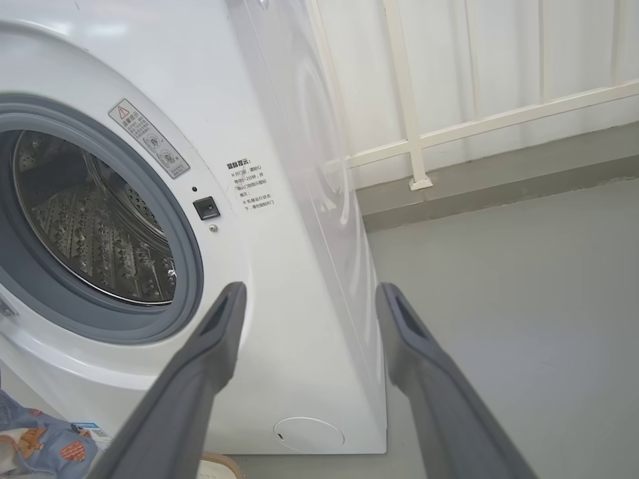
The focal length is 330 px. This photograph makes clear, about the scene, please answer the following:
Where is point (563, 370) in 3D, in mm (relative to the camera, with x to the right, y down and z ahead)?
(387, 209, 530)

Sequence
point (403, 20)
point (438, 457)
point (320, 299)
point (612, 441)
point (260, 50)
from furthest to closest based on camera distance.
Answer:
1. point (403, 20)
2. point (612, 441)
3. point (320, 299)
4. point (260, 50)
5. point (438, 457)

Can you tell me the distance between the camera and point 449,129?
1000mm

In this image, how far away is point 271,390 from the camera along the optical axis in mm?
421

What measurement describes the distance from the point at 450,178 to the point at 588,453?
32.74 inches

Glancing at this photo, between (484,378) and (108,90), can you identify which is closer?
(108,90)

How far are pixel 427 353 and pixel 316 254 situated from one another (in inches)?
9.33

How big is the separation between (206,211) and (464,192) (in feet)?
2.891

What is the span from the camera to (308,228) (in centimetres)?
30.3

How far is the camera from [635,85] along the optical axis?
90.5 centimetres

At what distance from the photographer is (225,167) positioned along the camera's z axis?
27.3cm

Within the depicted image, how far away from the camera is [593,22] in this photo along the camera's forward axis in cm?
84.9

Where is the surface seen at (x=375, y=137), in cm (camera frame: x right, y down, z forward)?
(18.1, -32.9, 106.0)

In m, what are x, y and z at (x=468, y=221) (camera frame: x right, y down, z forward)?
(0.437, -0.052, 0.986)

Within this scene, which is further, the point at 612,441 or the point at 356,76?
the point at 356,76

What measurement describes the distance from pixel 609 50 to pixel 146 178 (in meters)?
1.192

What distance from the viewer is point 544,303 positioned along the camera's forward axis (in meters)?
0.655

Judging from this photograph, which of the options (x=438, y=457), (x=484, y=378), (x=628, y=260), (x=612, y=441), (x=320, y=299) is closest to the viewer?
(x=438, y=457)

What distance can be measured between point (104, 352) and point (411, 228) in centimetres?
87.9

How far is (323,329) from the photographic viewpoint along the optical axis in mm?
354

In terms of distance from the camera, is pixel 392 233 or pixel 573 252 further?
pixel 392 233

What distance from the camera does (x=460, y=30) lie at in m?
0.899

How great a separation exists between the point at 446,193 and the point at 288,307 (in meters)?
0.828
